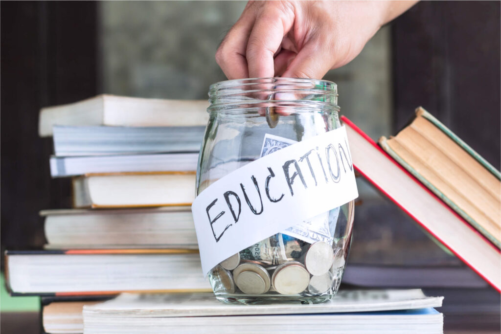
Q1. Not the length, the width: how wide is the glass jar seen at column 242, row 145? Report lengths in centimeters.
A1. around 9.9cm

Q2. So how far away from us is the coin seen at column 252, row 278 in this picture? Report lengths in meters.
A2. around 0.440m

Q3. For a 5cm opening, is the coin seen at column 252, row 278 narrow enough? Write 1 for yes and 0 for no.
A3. 1

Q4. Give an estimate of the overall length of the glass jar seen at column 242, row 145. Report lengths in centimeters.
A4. around 14.2cm

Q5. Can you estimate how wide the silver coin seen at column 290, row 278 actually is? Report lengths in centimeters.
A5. around 2.4cm

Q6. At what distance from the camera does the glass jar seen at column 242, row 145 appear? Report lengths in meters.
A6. around 0.458m

